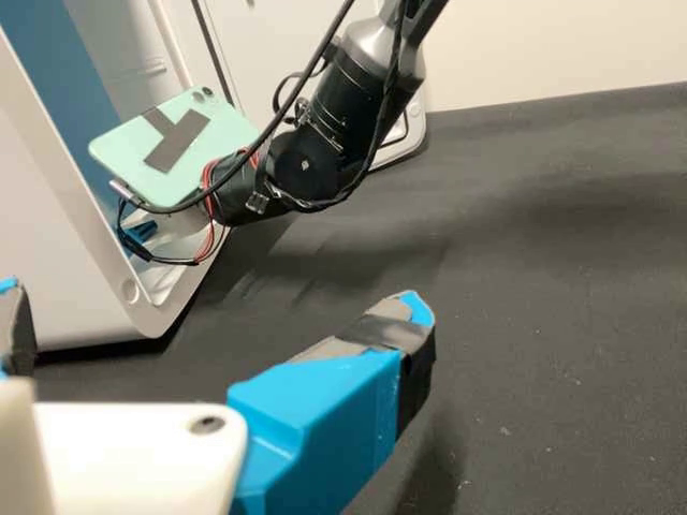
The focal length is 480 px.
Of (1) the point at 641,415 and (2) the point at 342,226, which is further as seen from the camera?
(2) the point at 342,226

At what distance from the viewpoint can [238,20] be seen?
49.4 centimetres

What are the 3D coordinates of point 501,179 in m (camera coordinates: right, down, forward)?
(0.169, -0.084, 0.507)

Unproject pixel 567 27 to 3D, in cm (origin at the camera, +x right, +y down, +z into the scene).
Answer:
(28.6, -29.3, 61.5)

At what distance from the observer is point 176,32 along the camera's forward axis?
0.495m

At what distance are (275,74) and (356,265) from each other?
24.2 centimetres

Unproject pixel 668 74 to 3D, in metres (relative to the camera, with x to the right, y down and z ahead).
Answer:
(0.407, -0.230, 0.607)

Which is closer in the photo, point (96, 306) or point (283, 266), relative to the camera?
point (96, 306)

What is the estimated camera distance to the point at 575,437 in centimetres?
24.1

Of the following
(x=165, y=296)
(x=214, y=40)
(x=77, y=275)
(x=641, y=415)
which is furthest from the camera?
(x=214, y=40)

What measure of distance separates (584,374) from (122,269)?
0.309 m

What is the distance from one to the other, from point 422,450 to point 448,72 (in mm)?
591

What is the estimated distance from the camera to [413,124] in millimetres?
604

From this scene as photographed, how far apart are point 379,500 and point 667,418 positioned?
14.6 cm

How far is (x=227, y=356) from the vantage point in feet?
1.192

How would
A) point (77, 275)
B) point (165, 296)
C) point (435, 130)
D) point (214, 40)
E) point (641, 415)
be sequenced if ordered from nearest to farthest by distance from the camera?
1. point (641, 415)
2. point (77, 275)
3. point (165, 296)
4. point (214, 40)
5. point (435, 130)

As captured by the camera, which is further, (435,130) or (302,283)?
(435,130)

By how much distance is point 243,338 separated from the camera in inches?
14.89

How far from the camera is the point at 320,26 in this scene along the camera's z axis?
0.519 metres

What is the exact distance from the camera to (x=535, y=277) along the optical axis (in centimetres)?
35.6

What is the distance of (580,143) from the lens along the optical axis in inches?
21.00

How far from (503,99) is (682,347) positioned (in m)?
0.508

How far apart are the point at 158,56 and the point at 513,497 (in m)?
0.502
